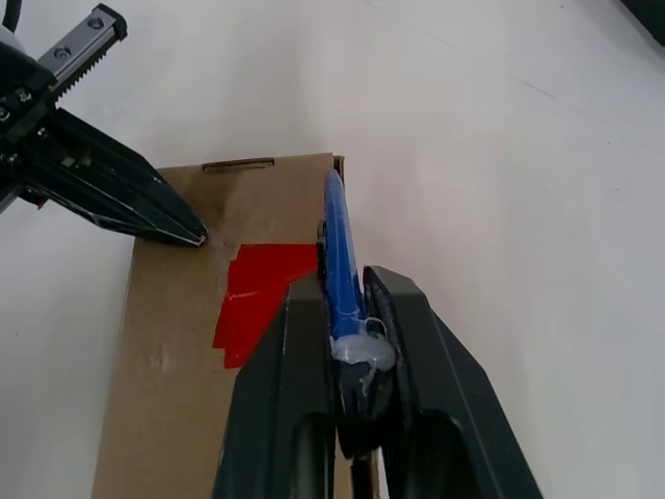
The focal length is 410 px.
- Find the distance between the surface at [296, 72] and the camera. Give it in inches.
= 11.5
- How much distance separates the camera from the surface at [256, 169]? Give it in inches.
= 7.4
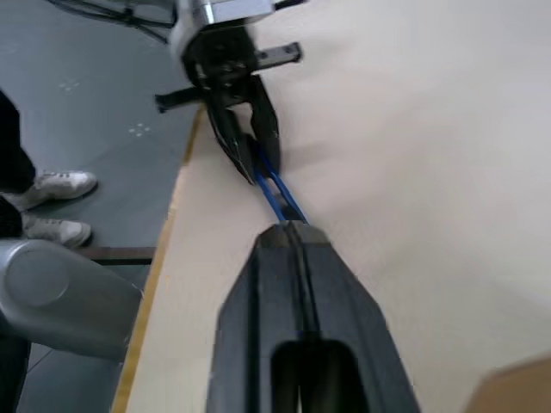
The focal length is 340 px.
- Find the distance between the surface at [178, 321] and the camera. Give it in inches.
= 7.4
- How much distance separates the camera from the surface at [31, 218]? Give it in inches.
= 38.9
